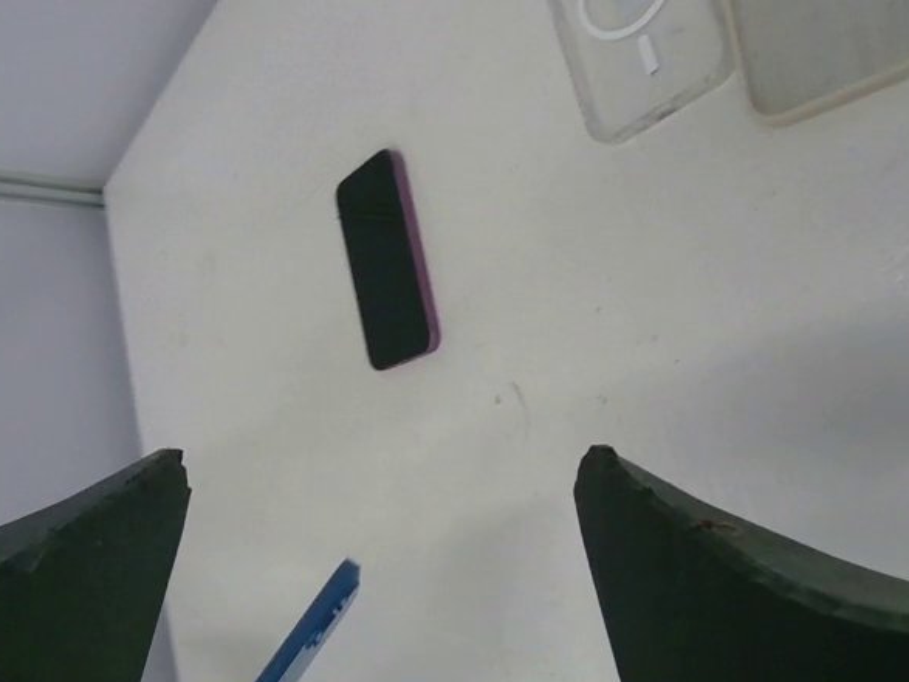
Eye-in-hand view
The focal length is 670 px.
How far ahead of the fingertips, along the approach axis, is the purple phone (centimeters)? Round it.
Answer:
About 31 cm.
